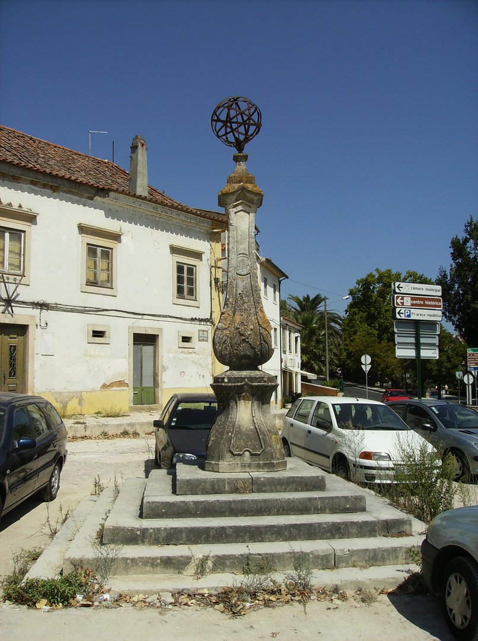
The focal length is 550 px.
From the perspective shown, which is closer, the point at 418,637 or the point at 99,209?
the point at 418,637

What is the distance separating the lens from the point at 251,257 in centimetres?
689

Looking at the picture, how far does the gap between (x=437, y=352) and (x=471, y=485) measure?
19.1 ft

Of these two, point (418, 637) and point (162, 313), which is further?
point (162, 313)

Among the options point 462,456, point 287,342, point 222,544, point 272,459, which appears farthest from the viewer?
point 287,342

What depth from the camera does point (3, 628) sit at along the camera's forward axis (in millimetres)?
3869

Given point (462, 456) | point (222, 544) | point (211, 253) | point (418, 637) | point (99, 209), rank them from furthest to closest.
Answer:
point (211, 253)
point (99, 209)
point (462, 456)
point (222, 544)
point (418, 637)

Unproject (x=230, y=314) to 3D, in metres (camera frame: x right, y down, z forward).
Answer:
(-0.11, -0.07, 6.73)

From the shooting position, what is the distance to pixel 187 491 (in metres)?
5.54

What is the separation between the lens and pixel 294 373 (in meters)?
45.0

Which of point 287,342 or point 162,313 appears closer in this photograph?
point 162,313

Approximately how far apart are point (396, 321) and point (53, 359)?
10614mm

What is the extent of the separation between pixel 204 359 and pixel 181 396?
12.1 metres

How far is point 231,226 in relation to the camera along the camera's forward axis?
6.94 m

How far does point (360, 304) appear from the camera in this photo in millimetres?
61250

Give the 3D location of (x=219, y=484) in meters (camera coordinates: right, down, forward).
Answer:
(-0.20, 1.68, 5.64)

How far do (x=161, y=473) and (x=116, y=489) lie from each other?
2.21 feet

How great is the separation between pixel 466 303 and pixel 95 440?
2753cm

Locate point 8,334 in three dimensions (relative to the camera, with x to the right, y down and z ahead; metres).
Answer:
(-6.97, 0.42, 16.59)

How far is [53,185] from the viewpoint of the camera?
58.1ft

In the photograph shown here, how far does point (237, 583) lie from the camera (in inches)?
176

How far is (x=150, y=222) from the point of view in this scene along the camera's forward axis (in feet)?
68.5

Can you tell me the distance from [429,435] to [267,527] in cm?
607
